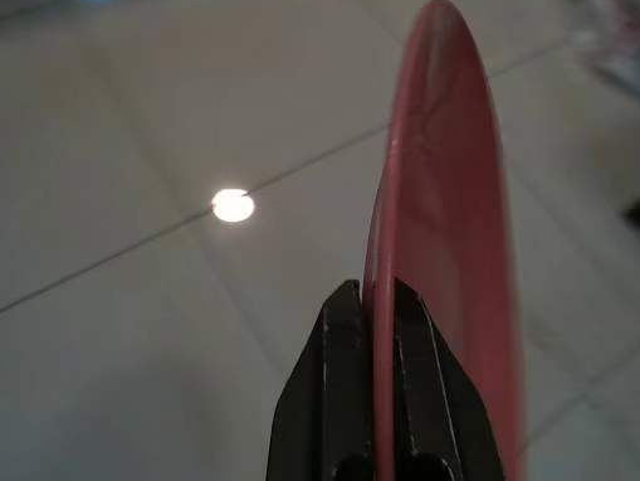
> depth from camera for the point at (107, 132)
895 millimeters.
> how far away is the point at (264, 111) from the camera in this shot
943 millimeters.
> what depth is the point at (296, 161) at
903 millimeters.
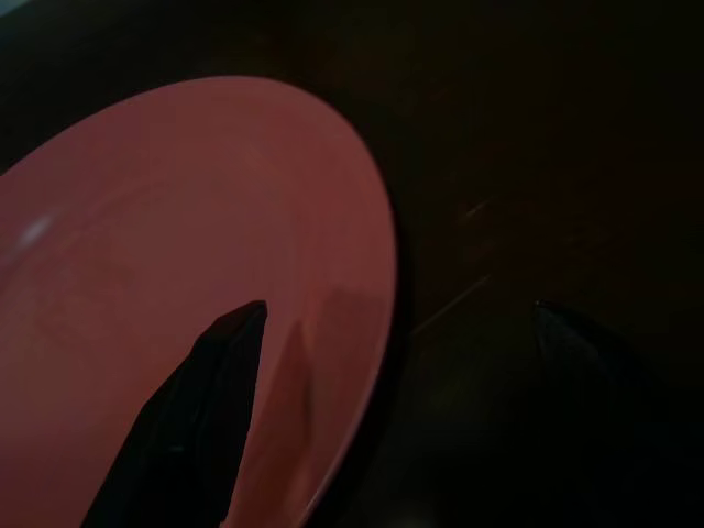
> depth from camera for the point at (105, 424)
140 millimeters.
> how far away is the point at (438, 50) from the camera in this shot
187 millimeters.
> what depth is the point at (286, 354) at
128 millimeters.
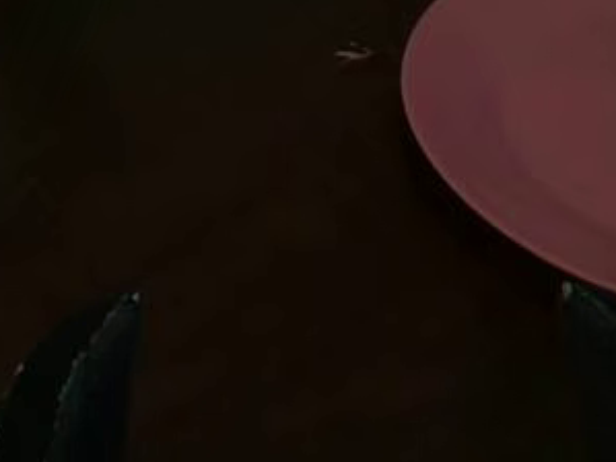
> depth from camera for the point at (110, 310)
95 millimeters.
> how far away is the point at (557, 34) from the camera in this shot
300 millimeters.
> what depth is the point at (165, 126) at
289 millimeters.
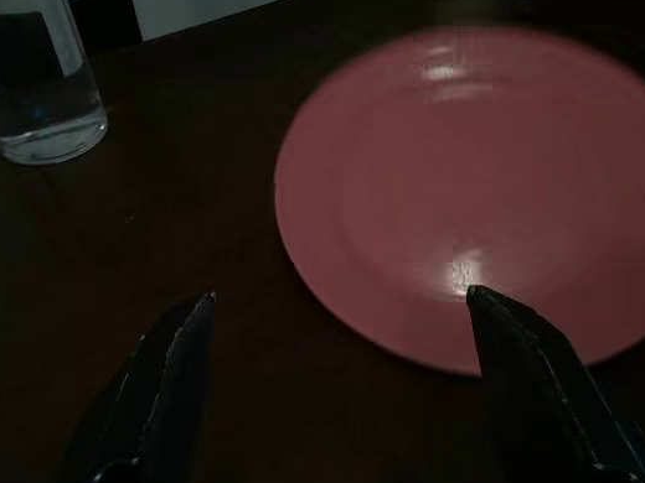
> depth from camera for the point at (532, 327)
87 millimeters.
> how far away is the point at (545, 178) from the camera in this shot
273 millimeters.
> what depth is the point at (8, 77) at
279 millimeters.
